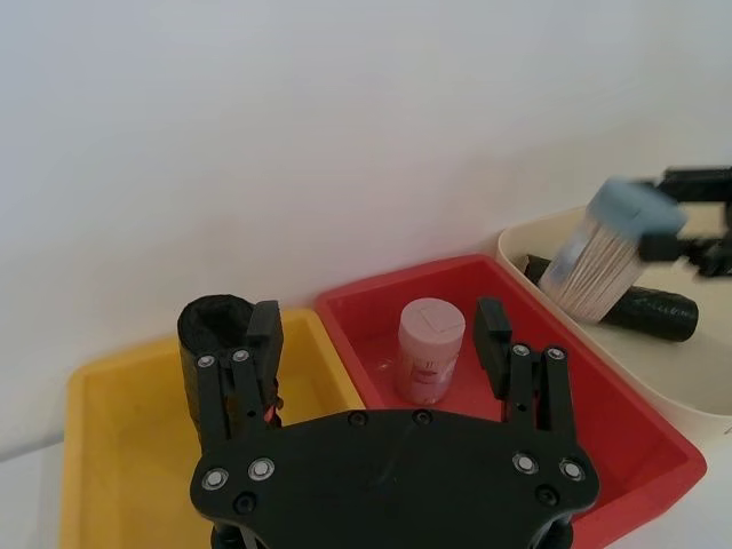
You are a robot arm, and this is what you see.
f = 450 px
Does the camera see the spot at (x=190, y=136) from a shorter distance than the spot at (x=623, y=133)?
Answer:
yes
how far is the spot at (x=333, y=199) from the spot at (x=356, y=44) in real life
Reply in plain English.
Answer:
It's about 10.8 centimeters.
Distance from camera: which is greater, the spot at (x=416, y=47) or the spot at (x=570, y=24)? Reply in plain English.
Answer:
The spot at (x=570, y=24) is deeper.
Who's farther from the camera here, the spot at (x=333, y=199) or the spot at (x=356, y=44)? Reply in plain English.
Answer:
The spot at (x=333, y=199).
